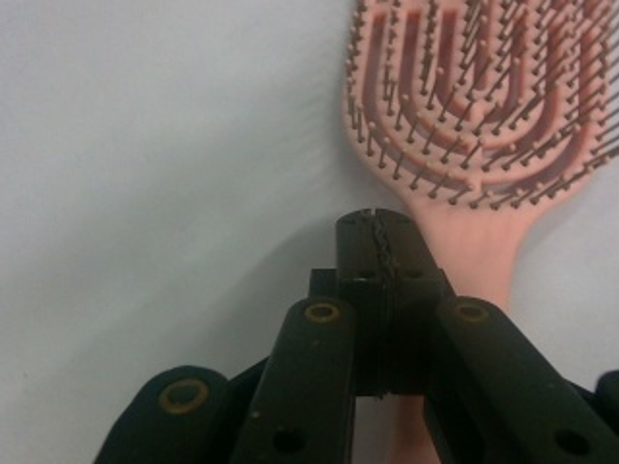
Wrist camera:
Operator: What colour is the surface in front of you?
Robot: The surface is a pale greyish white.
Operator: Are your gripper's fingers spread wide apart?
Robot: No, the gripper's fingers are closed together.
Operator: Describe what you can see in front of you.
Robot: A pink hairbrush with dark bristles lies on a plain, pale surface, and part of it is cut off by the edge of the view. My black gripper reaches in from the bottom and hides part of the brush's handle.
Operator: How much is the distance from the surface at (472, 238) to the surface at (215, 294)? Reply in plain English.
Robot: 71 millimeters or so.
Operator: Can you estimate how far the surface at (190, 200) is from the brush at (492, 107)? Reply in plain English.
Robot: That's roughly 86 millimeters.
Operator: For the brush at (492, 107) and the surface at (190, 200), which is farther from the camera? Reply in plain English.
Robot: The surface at (190, 200) is the farther one.
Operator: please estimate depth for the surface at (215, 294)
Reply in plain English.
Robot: That's 121 millimeters.
